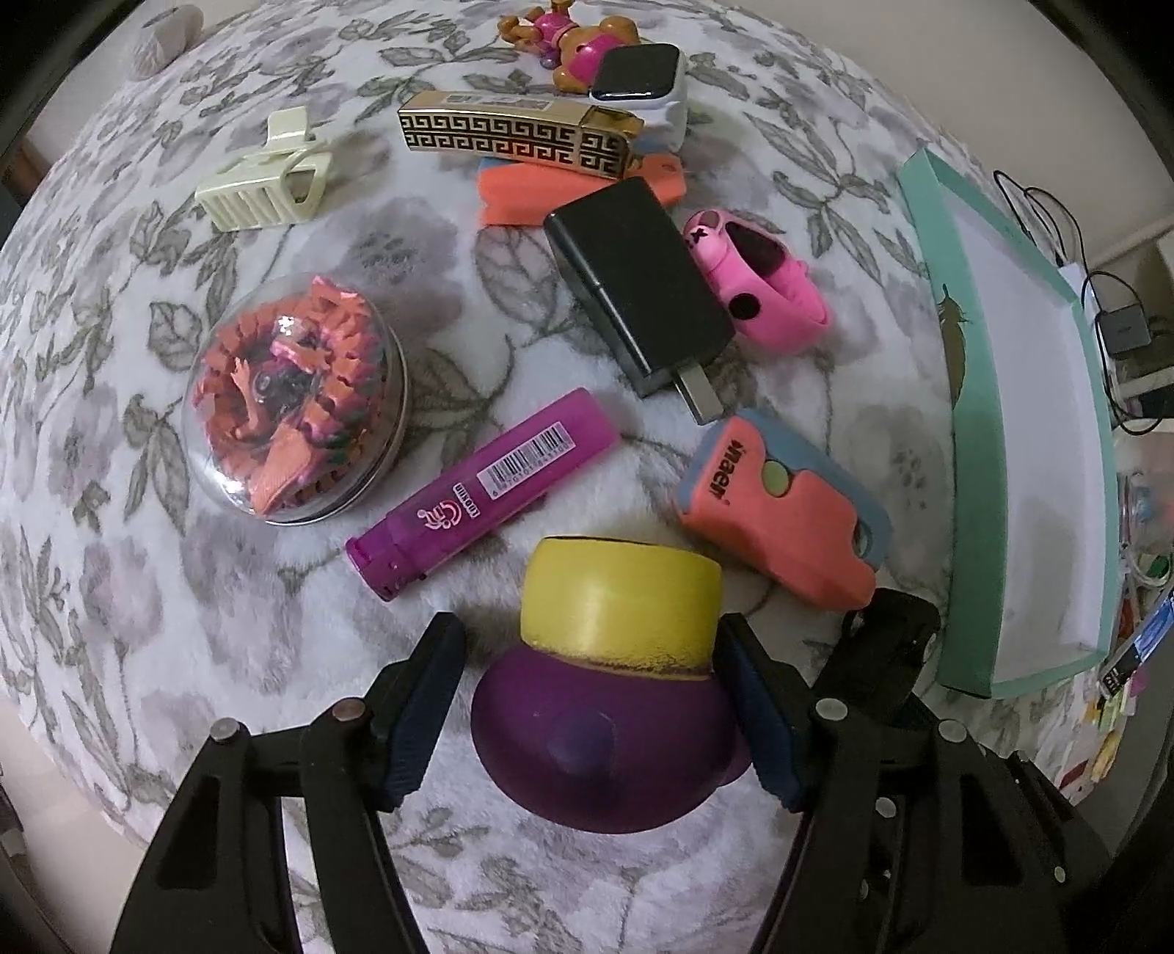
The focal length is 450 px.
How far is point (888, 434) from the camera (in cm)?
14.5
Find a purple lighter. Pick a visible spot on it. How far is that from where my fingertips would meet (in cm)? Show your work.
Where the fingertips would meet: pixel (584, 622), depth ≈ 13.1 cm
Purple lighter: pixel (515, 468), depth ≈ 11.4 cm
Ahead = object depth - fingertip depth = 11.4 - 13.1 = -1.7 cm
Right of the fingertips ≈ -1.8 cm
Down from the fingertips ≈ -4.4 cm
Distance = √(ahead² + right² + down²) = √((-1.7)² + (-1.8)² + (-4.4)²) = 5.0 cm
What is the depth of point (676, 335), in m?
0.098
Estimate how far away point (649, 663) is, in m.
0.084
